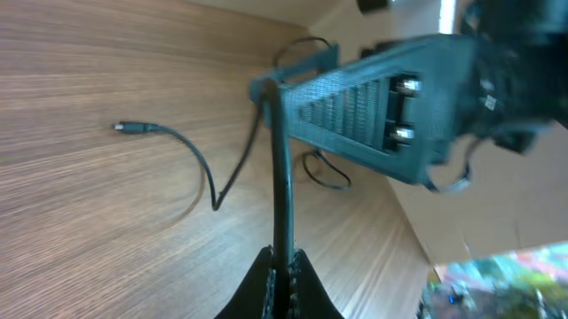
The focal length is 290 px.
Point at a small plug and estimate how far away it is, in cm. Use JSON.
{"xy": [129, 128], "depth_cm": 34.6}
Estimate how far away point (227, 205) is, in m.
0.41
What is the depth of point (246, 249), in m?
0.40
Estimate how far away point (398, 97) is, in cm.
12.9
